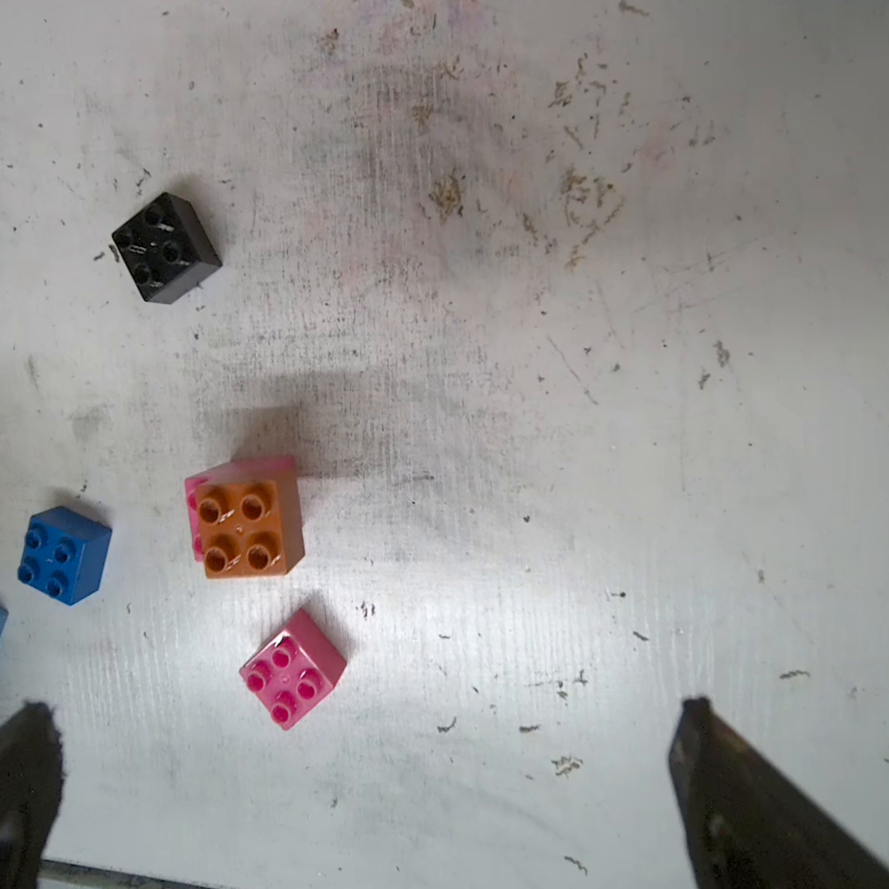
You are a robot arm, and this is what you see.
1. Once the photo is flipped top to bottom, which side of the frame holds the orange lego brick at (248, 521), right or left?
left
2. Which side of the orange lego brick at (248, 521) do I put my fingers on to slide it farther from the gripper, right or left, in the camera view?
right
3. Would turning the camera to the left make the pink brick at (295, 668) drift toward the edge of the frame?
no
